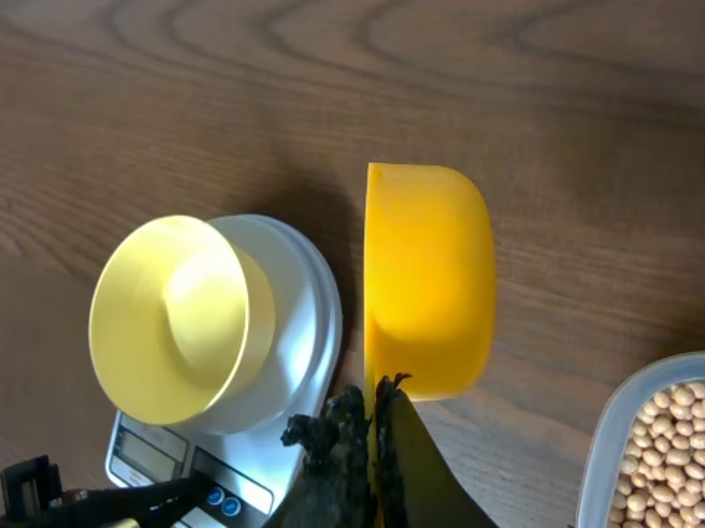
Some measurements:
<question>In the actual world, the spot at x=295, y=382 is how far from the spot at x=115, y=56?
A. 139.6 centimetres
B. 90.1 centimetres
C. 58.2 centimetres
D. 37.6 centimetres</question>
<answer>D</answer>
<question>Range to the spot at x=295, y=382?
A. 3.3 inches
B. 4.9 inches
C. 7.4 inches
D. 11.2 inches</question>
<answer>D</answer>
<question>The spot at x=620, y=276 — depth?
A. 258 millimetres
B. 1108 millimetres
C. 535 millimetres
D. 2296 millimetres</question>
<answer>A</answer>
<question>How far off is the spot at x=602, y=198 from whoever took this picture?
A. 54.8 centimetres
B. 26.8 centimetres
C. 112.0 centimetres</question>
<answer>B</answer>
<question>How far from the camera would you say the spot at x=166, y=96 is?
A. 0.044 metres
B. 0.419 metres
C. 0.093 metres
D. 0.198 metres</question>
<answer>B</answer>
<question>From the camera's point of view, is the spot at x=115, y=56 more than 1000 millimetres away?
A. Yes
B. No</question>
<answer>B</answer>
